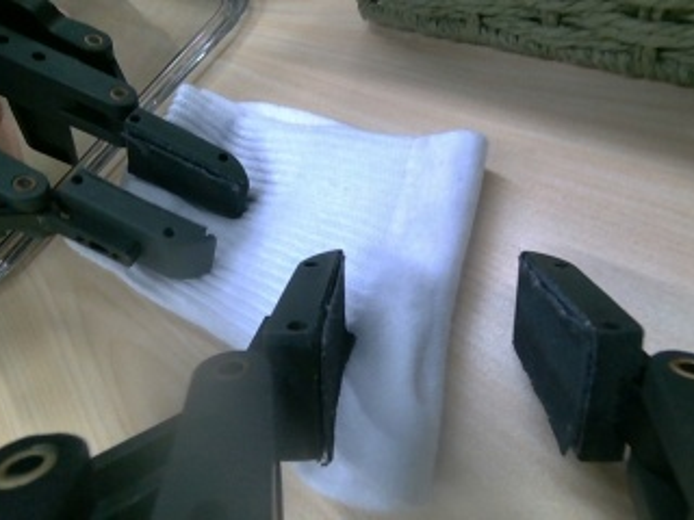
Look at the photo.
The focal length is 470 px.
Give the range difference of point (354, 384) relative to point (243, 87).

-11.6 centimetres

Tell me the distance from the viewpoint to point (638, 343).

6.2 centimetres

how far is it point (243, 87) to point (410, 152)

11.7 centimetres

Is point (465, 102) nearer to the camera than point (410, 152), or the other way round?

Point (410, 152)

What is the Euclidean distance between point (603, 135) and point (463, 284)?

5.6 centimetres

